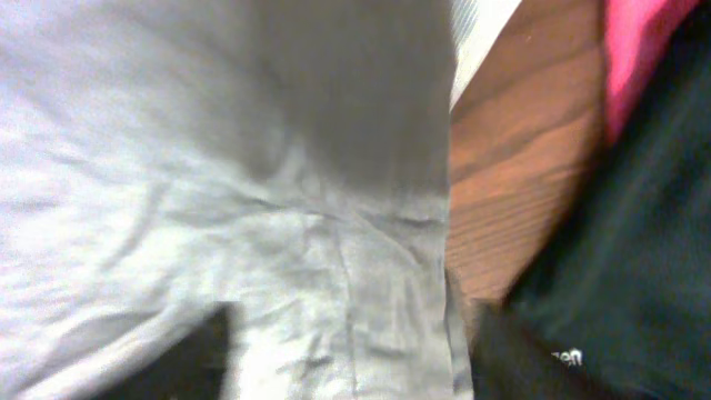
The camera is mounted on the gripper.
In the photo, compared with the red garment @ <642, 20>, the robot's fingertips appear lower.
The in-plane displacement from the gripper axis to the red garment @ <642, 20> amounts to 110 millimetres to the right and 76 millimetres up.
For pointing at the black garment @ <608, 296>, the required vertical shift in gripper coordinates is down.
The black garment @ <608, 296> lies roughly 140 millimetres from the fingertips.
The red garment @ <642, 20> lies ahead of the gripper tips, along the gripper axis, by 81 millimetres.
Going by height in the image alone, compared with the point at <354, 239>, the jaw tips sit lower.
